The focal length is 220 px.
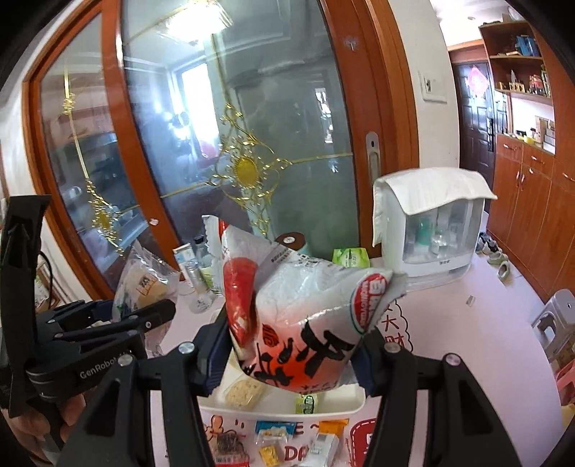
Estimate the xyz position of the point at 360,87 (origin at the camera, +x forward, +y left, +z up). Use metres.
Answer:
(0.419, -0.181, 0.399)

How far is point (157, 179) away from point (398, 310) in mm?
781

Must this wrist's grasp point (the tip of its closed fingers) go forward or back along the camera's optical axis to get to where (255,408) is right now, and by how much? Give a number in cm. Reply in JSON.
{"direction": "forward", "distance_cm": 21.7}

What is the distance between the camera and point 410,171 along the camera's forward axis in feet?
1.321

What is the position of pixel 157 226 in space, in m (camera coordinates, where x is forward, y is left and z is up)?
(0.648, 0.444, 0.071)

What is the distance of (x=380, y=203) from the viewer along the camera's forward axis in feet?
1.707

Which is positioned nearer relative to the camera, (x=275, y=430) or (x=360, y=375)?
(x=360, y=375)

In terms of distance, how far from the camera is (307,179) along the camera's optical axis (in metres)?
0.584

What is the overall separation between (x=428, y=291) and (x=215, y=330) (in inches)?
23.06

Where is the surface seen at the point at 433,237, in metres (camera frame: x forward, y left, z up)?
(0.437, -0.343, 0.023)

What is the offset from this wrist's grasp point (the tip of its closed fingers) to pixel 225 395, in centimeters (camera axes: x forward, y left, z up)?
(22.9, 12.8, -26.4)

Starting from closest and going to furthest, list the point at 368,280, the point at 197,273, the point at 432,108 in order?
the point at 368,280
the point at 432,108
the point at 197,273

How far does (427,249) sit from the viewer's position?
0.454 meters

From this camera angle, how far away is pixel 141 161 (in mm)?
528

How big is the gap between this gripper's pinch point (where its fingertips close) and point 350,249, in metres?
0.514

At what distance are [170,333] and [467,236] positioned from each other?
85.6 centimetres

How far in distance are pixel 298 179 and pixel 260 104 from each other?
232mm

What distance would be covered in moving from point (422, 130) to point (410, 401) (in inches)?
24.70

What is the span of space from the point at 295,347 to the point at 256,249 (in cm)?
4.2

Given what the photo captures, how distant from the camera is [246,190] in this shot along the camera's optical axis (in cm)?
59.8

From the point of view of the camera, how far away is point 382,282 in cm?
6.7

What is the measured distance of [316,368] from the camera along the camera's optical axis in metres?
0.073

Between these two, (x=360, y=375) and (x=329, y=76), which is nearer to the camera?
(x=360, y=375)

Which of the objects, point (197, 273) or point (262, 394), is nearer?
point (262, 394)

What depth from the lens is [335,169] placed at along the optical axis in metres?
0.562

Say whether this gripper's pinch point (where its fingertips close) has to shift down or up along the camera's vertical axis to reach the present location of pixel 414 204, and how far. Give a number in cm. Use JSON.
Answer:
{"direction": "up", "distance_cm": 12.0}

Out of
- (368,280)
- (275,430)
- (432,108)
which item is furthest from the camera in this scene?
(432,108)
